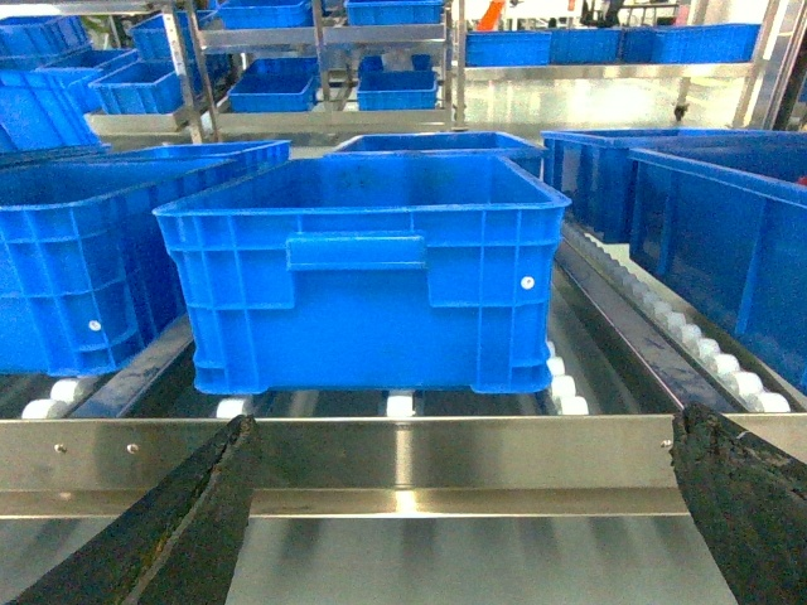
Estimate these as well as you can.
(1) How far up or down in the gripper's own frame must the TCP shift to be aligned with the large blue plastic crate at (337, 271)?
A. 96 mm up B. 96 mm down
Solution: B
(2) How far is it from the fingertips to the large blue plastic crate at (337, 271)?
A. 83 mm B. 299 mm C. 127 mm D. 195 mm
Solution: B
